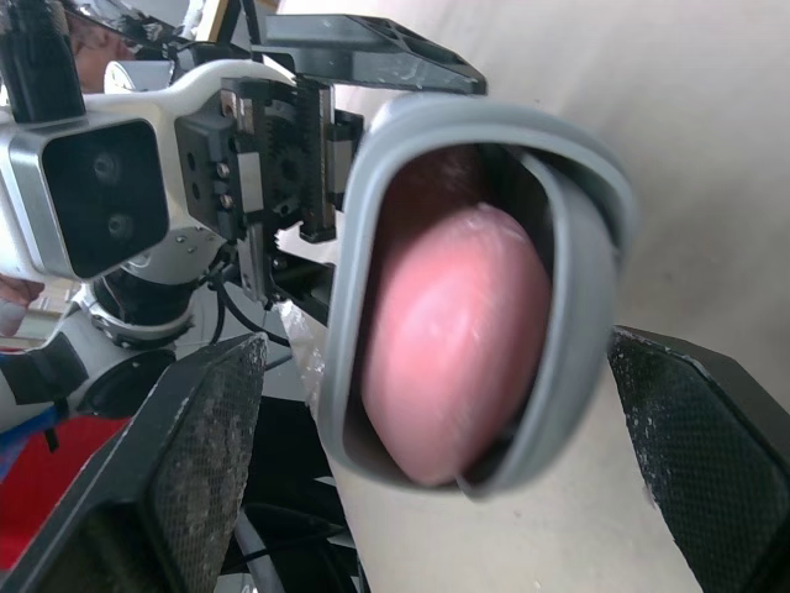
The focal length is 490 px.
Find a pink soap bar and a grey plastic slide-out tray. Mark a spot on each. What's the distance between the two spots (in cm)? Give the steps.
Pink soap bar: at (462, 297), depth ≈ 6.3 cm
Grey plastic slide-out tray: at (565, 383), depth ≈ 7.2 cm
Gap across the image ≈ 2.1 cm
Depth gap = 7.2 - 6.3 = 0.9 cm
Straight-line distance = √(gap across the image² + depth gap²) = √(2.1² + 0.9²) = 2.3 cm
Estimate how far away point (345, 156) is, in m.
0.16
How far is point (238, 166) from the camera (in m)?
0.14
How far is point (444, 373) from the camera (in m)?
0.06
